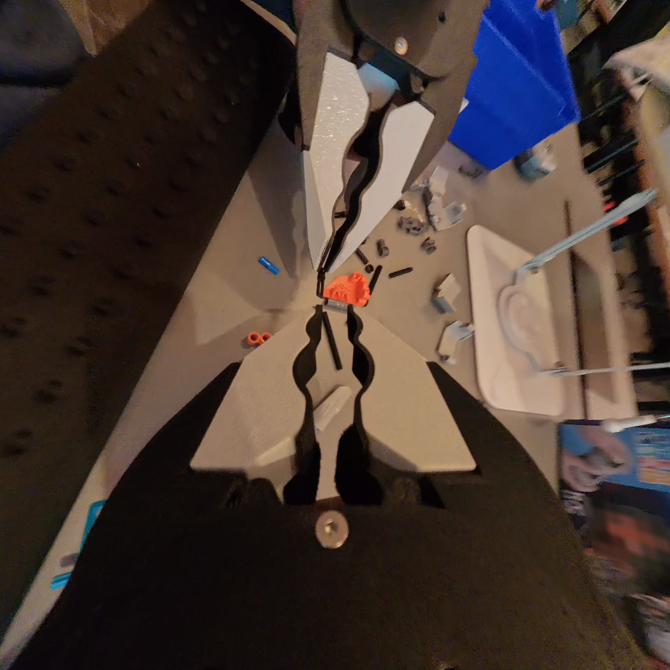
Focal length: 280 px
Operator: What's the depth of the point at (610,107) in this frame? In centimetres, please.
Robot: Approximately 180.5 centimetres
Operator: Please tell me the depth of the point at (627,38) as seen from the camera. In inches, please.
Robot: Approximately 65.6 inches
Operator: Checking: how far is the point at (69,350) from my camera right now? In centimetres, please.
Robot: Approximately 13.0 centimetres
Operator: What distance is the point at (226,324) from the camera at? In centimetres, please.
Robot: Approximately 18.7 centimetres
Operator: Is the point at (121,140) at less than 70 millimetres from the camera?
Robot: No
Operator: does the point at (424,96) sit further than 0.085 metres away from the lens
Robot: Yes
